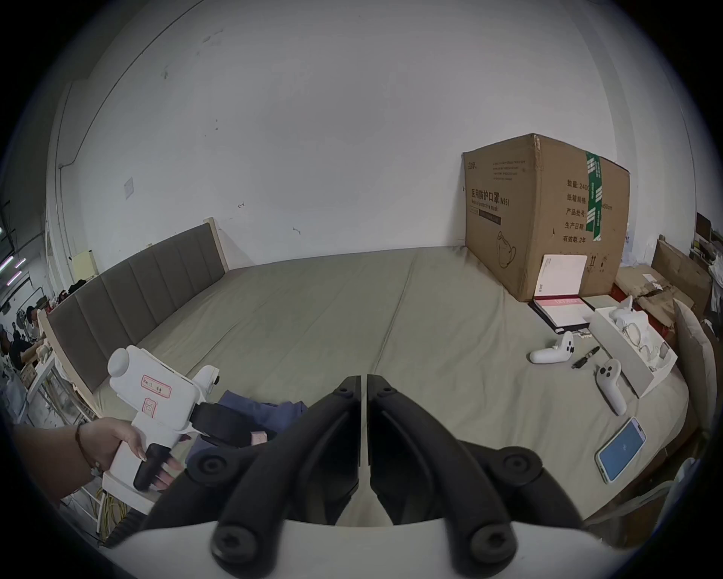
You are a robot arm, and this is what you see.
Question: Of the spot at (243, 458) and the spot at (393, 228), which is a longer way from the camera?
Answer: The spot at (393, 228) is further away.

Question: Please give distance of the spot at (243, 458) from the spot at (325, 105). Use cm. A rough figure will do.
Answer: Straight line: 125 cm.

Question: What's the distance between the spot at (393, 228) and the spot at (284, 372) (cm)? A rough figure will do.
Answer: Somewhere around 89 cm.

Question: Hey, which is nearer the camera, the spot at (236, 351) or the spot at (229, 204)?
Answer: The spot at (236, 351).

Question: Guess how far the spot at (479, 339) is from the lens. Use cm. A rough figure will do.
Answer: Maybe 44 cm.

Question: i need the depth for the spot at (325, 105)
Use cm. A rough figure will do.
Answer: 81 cm.

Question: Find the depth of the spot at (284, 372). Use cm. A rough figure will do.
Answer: Roughly 43 cm.

